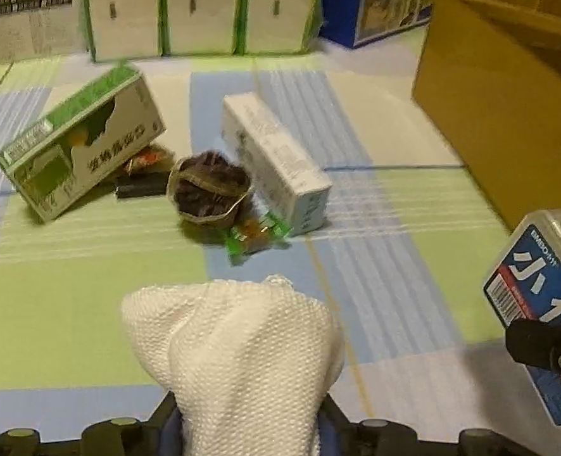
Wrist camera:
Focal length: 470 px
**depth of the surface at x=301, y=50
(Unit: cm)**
About 53.2 cm.

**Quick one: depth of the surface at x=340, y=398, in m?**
About 0.233 m.

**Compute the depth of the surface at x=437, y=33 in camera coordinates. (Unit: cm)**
About 41.7 cm.

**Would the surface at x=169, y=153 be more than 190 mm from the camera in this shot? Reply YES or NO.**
YES.

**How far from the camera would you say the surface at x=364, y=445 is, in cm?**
About 9.7 cm.

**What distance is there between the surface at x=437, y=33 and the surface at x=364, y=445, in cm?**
About 42.2 cm.

